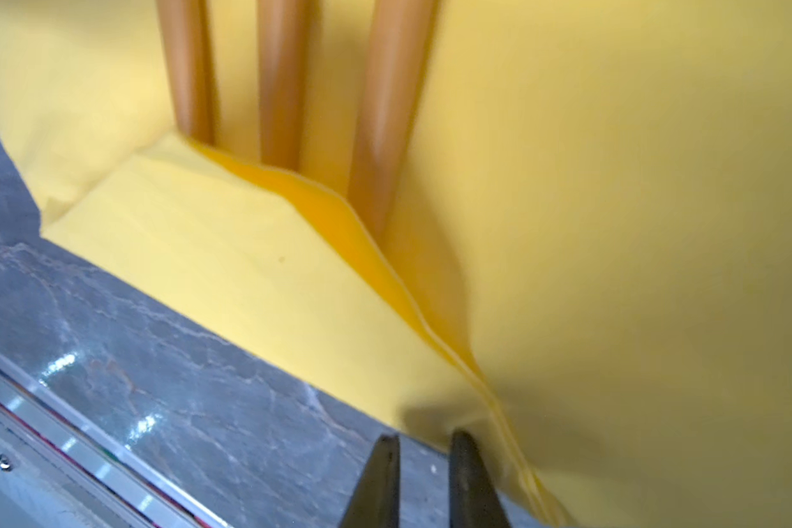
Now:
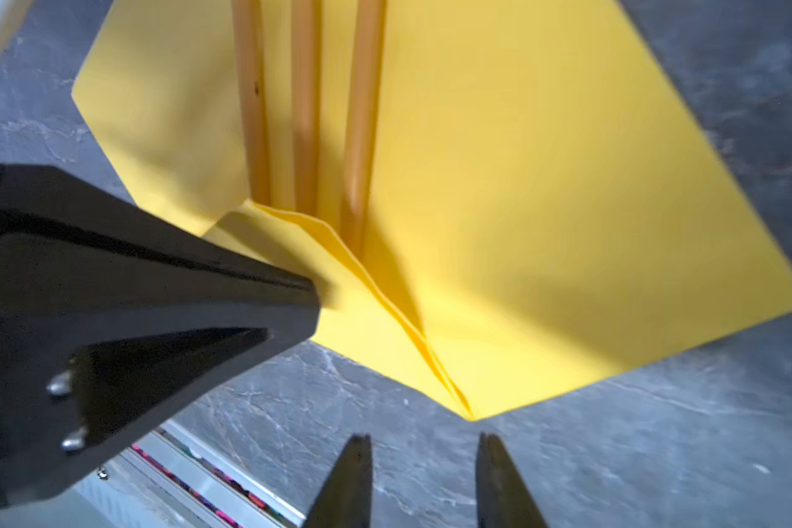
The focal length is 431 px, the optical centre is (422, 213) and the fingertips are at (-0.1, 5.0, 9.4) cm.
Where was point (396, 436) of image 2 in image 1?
[411, 506]
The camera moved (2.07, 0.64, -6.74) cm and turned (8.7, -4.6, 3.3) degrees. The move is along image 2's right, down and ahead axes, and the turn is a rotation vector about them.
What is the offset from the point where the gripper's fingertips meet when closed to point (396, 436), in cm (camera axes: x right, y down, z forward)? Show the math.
In image 1: (411, 506)
Lens distortion: small
Without the rotation = (411, 506) rotated by (-8.7, 4.6, -3.3) degrees = (468, 614)
Parallax in y = 614 − 436 = 178 px
Pixels from centre = 614 − 213 = 401 px
Depth = (focal length × move down − pixels from centre × move ahead) / parallax = (431 × 0.64 − 401 × (-6.74)) / 178 = (275.84 − (-2702.74)) / 178 = 2978.58 / 178 = 16.7 cm
Right of the camera ≈ -1.0 cm
Down from the camera ≈ 8.1 cm
From the fingertips = (right, down, depth) − fingertips = (-1.0, 8.1, 16.7) − (-0.1, 5.0, 9.4) = (-0.9, 3.1, 7.3) cm
Between the fingers? no
